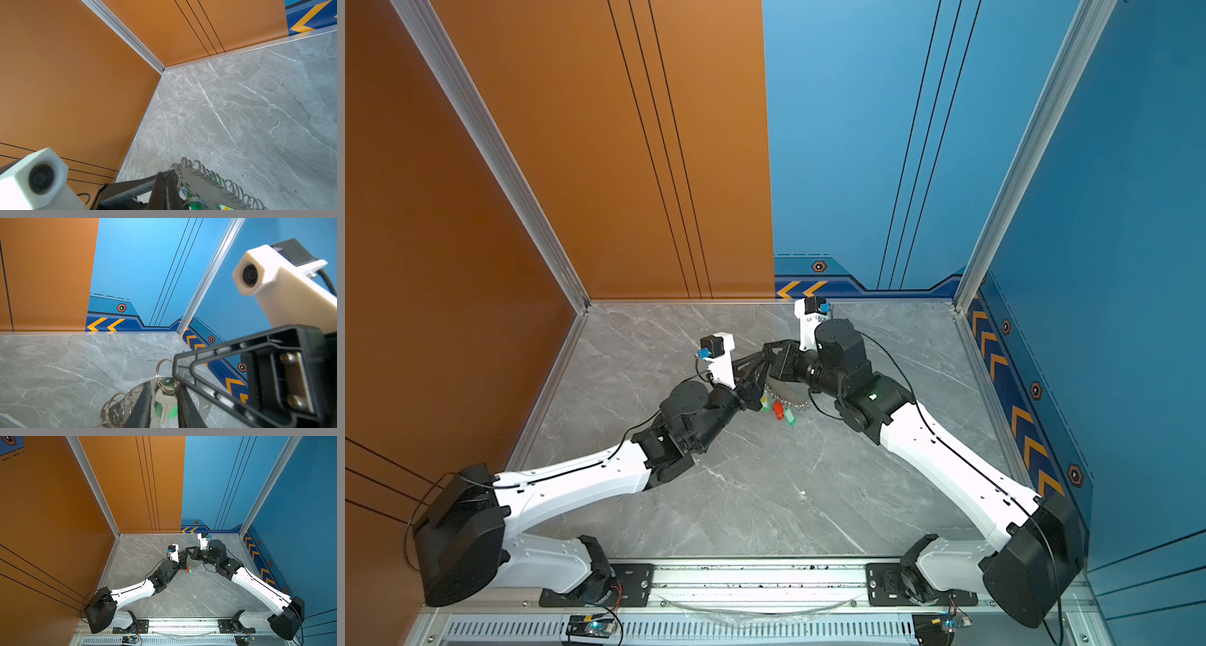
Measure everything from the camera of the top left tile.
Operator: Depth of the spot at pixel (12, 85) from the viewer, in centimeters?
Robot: 44.7 cm
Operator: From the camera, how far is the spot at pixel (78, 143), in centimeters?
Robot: 58.5 cm
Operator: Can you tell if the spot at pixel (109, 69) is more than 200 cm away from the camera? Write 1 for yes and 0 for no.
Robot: 0
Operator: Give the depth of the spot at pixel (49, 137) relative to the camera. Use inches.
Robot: 20.5 in
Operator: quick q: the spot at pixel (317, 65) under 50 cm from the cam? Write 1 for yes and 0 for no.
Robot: 1
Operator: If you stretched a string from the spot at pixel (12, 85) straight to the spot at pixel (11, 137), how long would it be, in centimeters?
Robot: 17.0 cm
